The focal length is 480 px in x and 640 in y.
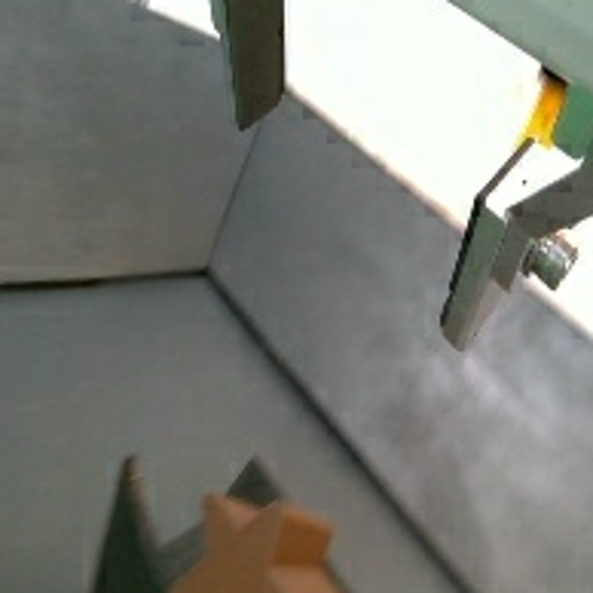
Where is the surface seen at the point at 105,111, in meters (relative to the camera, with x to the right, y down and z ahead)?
(-0.173, -0.126, 0.440)

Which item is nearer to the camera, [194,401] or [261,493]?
[261,493]

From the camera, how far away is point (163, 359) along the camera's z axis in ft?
1.307

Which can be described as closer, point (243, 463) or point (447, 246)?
point (243, 463)

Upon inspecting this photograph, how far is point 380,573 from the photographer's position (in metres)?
0.337

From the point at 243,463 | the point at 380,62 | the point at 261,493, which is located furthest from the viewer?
the point at 380,62

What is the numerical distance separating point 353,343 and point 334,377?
0.031 m

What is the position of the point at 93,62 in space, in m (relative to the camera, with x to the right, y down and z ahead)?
(-0.182, -0.158, 0.435)

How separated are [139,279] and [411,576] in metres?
0.309

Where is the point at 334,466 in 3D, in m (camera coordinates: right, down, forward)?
(0.032, 0.106, 0.398)

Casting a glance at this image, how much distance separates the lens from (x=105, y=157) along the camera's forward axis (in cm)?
43.6

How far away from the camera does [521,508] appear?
0.364 metres

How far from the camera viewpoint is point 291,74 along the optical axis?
0.682 meters

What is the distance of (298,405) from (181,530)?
0.160 meters

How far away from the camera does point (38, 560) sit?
0.818 ft

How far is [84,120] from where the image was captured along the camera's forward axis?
424 millimetres

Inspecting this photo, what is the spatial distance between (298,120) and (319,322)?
214mm

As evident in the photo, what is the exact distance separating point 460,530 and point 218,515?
245 millimetres

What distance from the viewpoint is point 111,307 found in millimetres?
418

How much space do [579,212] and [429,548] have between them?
0.325 m

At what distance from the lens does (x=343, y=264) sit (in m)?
0.484

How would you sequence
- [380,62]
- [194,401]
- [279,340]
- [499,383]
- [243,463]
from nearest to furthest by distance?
[243,463]
[194,401]
[499,383]
[279,340]
[380,62]
